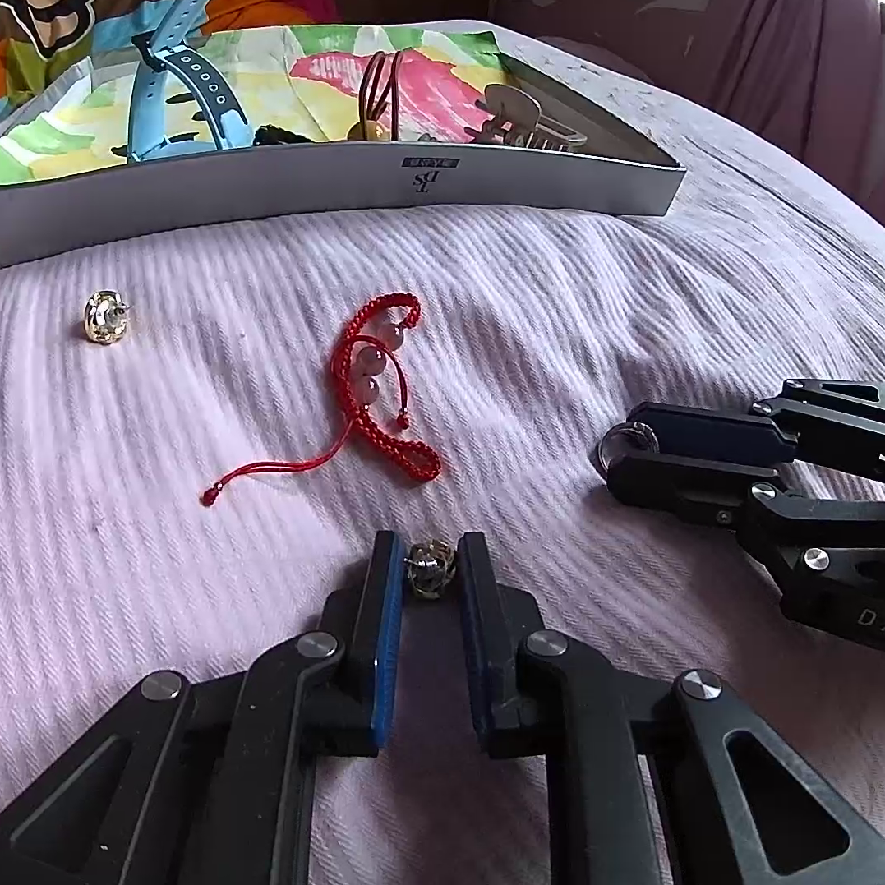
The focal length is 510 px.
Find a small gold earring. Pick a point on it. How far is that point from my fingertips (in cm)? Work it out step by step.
Where the fingertips would meet: at (427, 552), depth ≈ 13.1 cm
Small gold earring: at (431, 570), depth ≈ 10.8 cm
Forward = object depth - fingertip depth = 10.8 - 13.1 = -2.3 cm
Right of the fingertips ≈ 0.1 cm
Down from the fingertips ≈ -0.2 cm
Straight-line distance = √(forward² + right² + down²) = √((-2.3)² + 0.1² + (-0.2)²) = 2.3 cm
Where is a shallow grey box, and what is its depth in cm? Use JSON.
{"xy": [338, 193], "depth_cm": 17.6}
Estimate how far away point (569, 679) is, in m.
0.07
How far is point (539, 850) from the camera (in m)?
0.06
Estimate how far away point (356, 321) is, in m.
0.14
